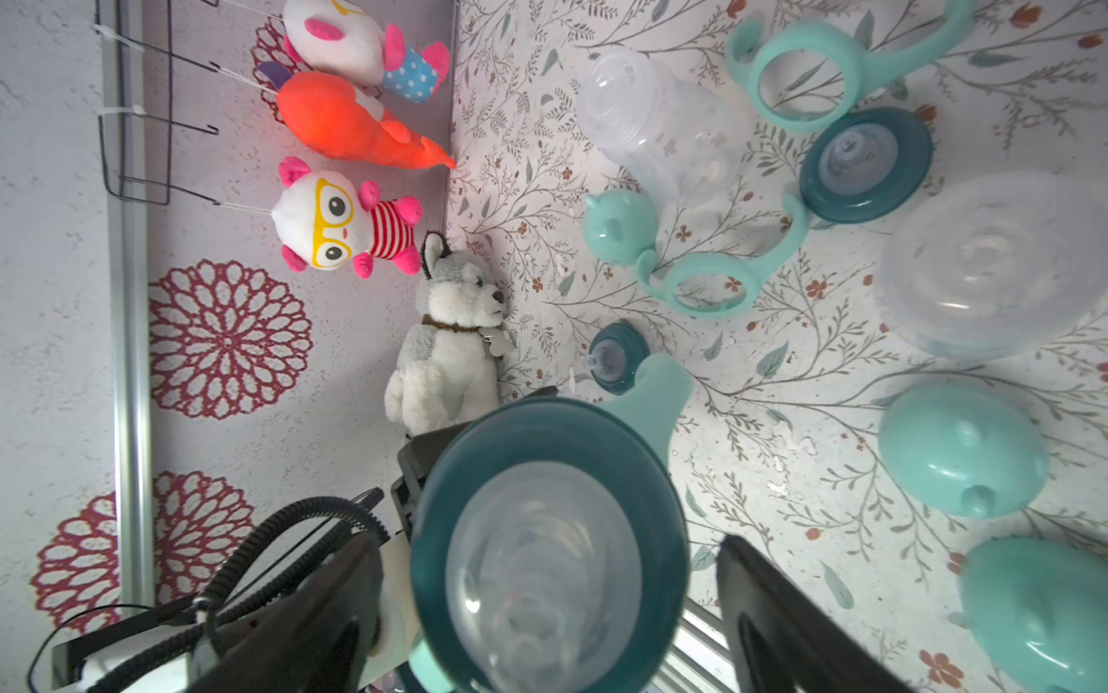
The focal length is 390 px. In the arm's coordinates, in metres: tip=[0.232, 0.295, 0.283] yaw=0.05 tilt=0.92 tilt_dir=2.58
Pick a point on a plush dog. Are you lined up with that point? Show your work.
Plush dog: pixel (440, 388)
Where the gripper would land, going straight down: (825, 419)
Error right in the image ≈ -0.378 m
Error up in the image ≈ -0.001 m
Image right, in the arm's axes = (cos(yaw), sin(yaw)) = (cos(0.05), sin(0.05)) = (0.999, 0.050)
Image up, in the arm's axes = (-sin(yaw), cos(yaw)) = (-0.050, 0.999)
Move = error right × image right + error up × image up = -0.378 × (0.999, 0.050) + (-0.001) × (-0.050, 0.999) = (-0.378, -0.020) m
New position = tip + move = (0.232, 0.295) + (-0.378, -0.020) = (-0.146, 0.275) m
Length of the move = √((-0.378)² + (-0.020)²) = 0.379 m
Lined up (within 0.02 m)? 0.379 ≥ 0.02, so no
